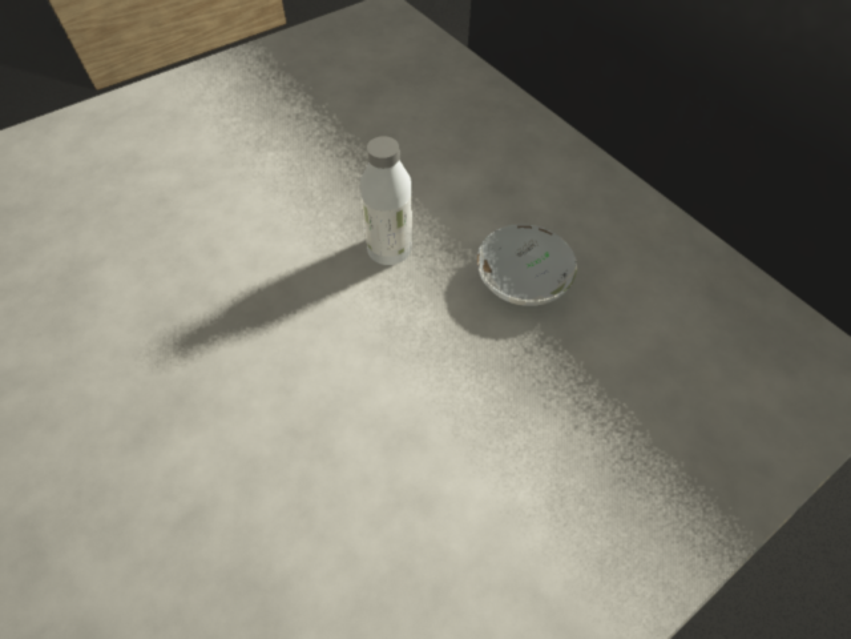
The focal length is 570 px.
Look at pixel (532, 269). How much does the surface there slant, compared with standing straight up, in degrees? 90 degrees
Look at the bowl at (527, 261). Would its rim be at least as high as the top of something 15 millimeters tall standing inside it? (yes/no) yes
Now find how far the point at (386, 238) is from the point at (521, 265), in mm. 154 millimeters
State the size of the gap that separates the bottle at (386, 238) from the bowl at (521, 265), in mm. 77 millimeters
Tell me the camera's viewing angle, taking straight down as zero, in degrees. 33 degrees
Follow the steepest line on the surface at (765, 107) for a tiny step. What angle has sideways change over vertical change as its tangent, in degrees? 0 degrees
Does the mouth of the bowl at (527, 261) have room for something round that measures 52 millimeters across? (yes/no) yes
